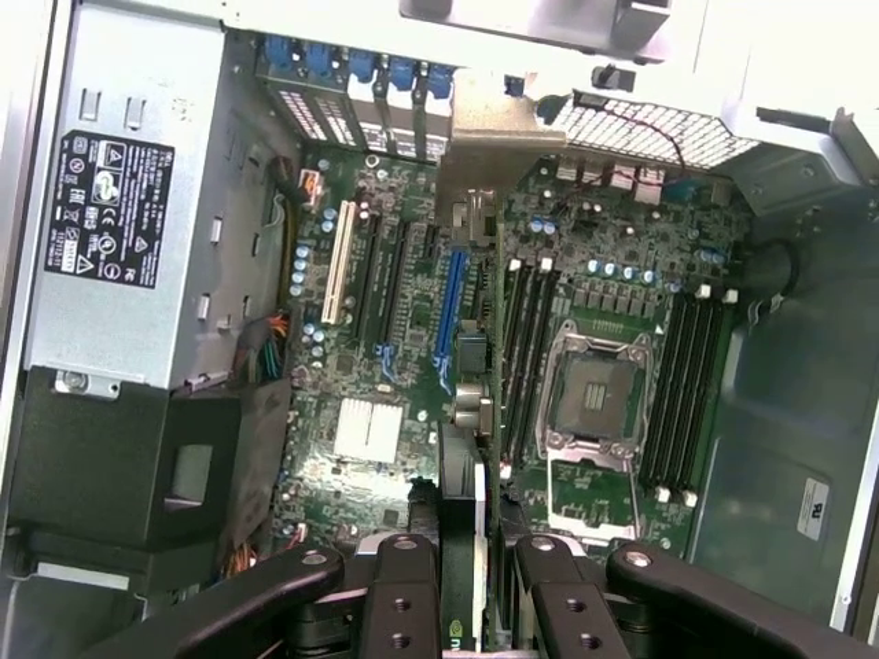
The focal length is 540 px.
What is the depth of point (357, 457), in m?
0.39
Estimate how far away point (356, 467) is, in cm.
39.1
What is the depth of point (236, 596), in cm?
8.6
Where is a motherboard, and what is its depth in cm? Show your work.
Position in the image: (618, 260)
Edges: (289, 342), (720, 370)
Size in pixels = √((720 - 289)² + (370 - 342)²) = 432 px
True size ≈ 31.2 cm
Distance = focal length · true size / size in pixels = 540 · 31.2 / 432 = 39.0 cm
